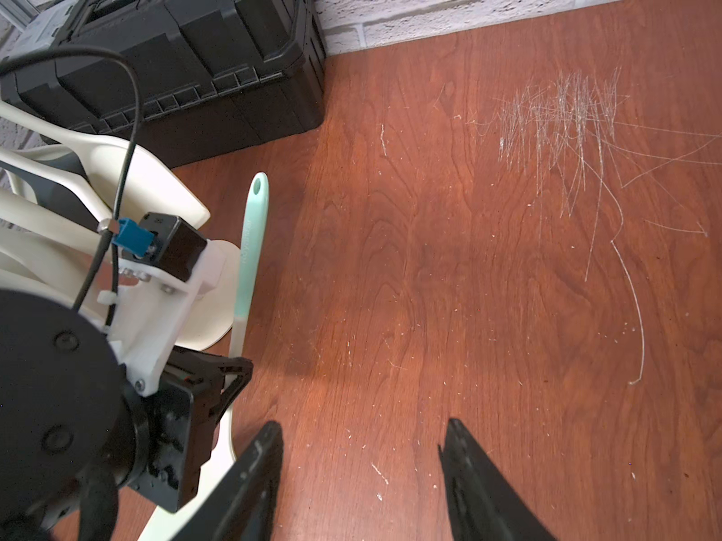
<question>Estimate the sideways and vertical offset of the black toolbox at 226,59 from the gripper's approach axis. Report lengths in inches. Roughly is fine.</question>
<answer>left: 6; up: 5</answer>
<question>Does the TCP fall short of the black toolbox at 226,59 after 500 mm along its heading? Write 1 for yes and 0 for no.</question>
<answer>0</answer>
